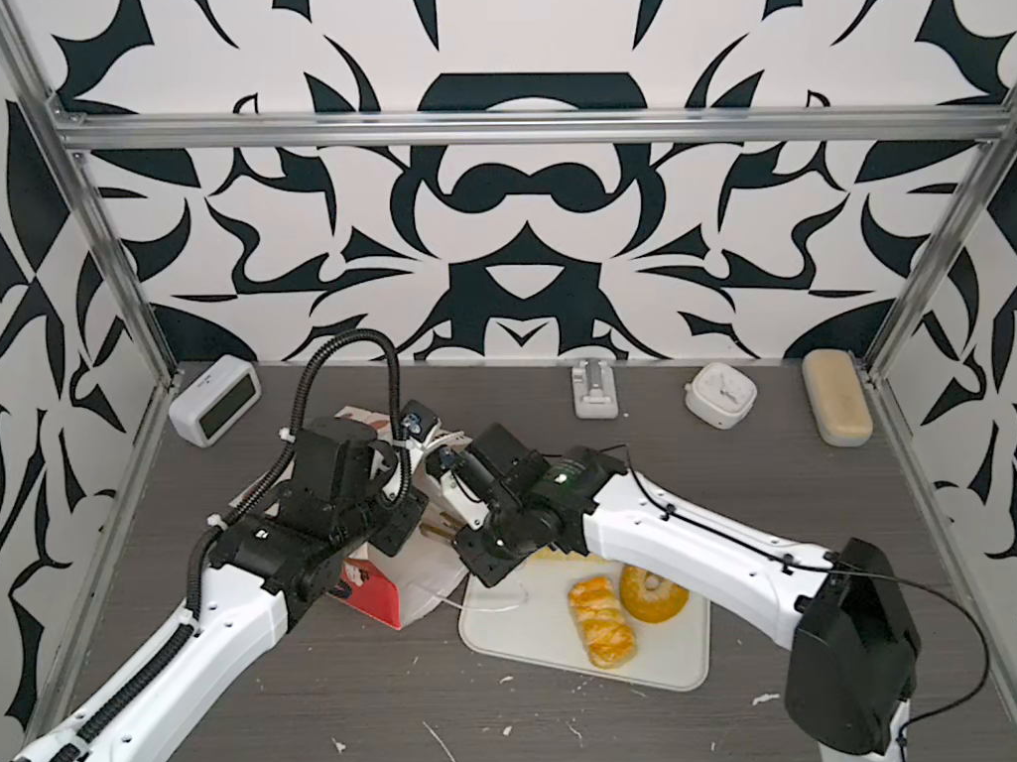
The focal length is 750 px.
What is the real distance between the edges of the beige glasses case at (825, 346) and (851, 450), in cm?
18.7
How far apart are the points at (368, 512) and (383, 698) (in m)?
0.321
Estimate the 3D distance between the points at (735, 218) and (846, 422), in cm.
34.2
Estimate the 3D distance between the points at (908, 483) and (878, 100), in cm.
53.7
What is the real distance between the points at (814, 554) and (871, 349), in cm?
86.5
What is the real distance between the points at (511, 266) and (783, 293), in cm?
43.1
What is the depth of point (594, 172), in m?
1.027
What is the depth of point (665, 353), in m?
1.279
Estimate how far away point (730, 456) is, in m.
1.128
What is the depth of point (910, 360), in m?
1.210
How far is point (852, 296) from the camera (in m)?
1.176
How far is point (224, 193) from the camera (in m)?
1.036
